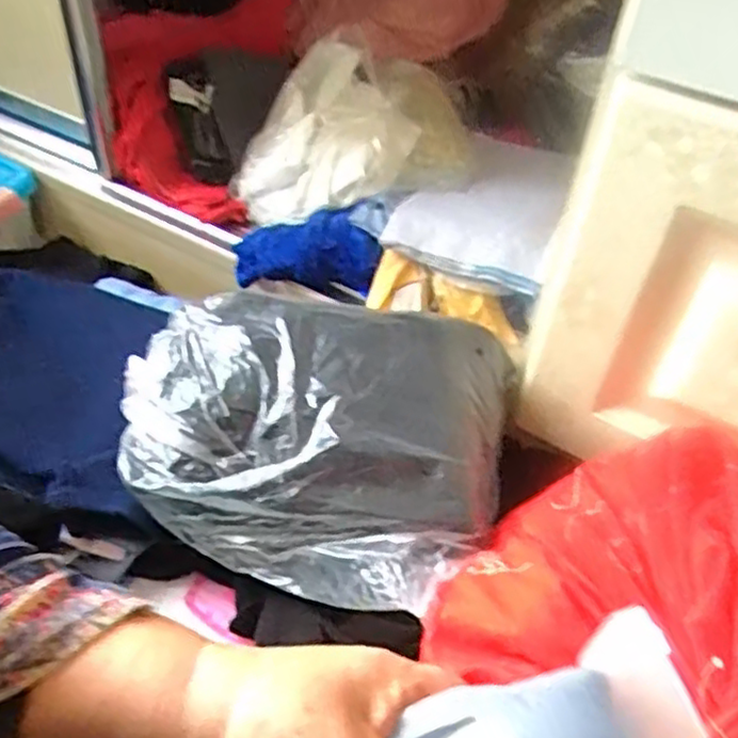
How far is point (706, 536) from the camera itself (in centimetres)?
45.5

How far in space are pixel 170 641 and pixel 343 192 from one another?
463 millimetres

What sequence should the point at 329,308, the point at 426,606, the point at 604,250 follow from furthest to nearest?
the point at 329,308, the point at 604,250, the point at 426,606

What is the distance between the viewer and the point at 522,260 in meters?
0.641

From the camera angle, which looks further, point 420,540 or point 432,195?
point 432,195

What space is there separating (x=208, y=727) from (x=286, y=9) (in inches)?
33.71

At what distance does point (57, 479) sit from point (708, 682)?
459mm

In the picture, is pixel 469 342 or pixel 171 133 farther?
pixel 171 133

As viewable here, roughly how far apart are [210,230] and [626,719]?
0.577 m

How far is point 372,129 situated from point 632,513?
422 millimetres

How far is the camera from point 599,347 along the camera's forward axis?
0.537 meters

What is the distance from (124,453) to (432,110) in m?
0.450

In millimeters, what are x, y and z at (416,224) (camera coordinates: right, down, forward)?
(41, -126, 651)

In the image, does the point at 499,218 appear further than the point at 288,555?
Yes

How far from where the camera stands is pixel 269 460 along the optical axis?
49.9 centimetres

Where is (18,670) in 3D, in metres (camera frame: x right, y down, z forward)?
(-0.131, 0.113, 0.279)

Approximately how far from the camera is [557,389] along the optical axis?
57.4cm

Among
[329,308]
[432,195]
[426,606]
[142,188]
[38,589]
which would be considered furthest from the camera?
[142,188]

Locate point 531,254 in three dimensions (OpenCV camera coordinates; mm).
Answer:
(139, -98, 637)

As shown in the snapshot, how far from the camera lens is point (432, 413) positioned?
0.527 metres

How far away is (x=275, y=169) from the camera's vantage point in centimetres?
70.0

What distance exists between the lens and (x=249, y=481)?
19.39 inches

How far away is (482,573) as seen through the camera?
468 millimetres
